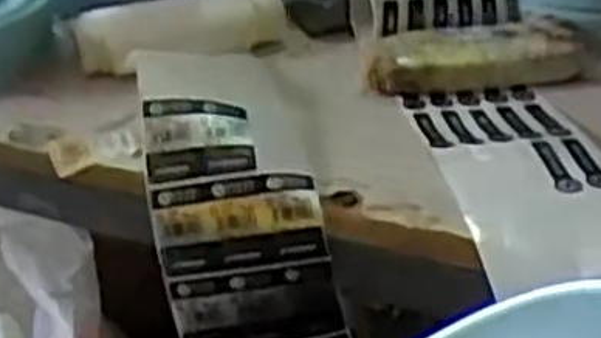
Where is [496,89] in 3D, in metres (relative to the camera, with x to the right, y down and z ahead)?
(0.129, -0.053, 0.695)

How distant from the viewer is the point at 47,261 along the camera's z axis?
0.997m

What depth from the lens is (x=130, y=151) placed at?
0.627 m

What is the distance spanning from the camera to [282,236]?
0.590m

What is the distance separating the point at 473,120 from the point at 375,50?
83mm

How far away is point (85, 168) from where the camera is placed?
61.3 centimetres

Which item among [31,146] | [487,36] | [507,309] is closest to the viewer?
[507,309]

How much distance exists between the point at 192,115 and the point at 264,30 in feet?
0.513

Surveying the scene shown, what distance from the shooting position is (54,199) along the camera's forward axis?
635 millimetres

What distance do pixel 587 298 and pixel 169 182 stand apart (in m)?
0.339

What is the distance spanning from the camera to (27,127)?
2.148ft

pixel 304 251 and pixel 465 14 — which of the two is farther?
pixel 465 14

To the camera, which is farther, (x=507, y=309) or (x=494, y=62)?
(x=494, y=62)

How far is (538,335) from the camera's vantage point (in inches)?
12.01

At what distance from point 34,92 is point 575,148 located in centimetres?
34.2

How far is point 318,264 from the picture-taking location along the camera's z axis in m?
0.592

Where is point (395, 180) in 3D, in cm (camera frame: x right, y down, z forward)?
(5.5, 0.7, 60.4)

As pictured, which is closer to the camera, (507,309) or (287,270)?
(507,309)

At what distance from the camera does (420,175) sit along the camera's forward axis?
1.982ft

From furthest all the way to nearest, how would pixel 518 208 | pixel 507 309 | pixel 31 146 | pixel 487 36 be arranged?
pixel 487 36
pixel 31 146
pixel 518 208
pixel 507 309

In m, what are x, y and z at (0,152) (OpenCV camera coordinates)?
(-0.187, -0.010, 0.638)

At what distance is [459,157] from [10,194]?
0.280 meters

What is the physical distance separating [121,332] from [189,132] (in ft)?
2.065
